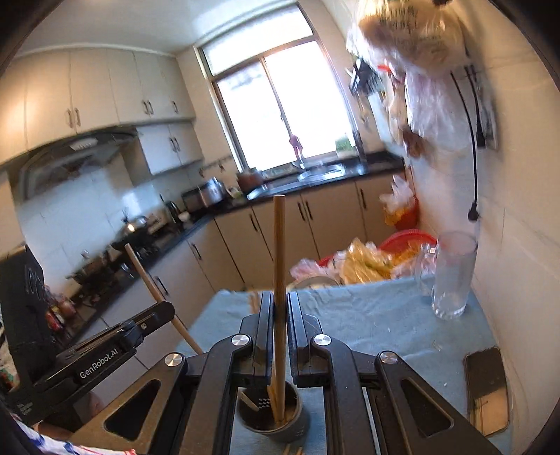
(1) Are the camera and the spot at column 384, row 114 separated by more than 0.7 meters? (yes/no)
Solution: Yes
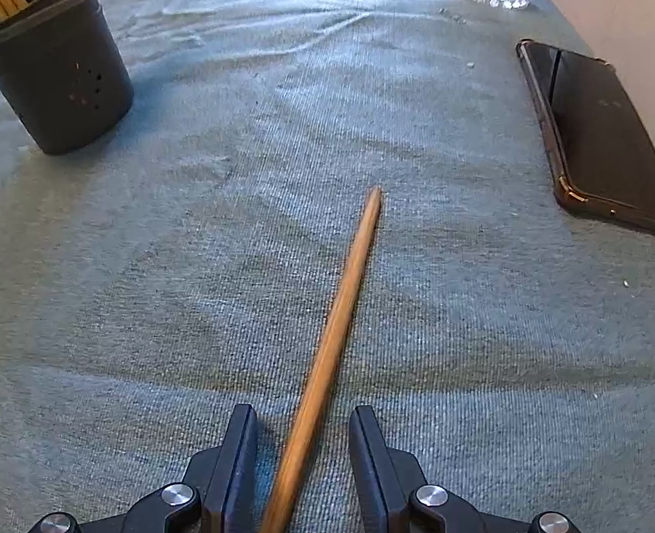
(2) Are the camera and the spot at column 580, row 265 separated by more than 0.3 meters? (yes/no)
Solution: No
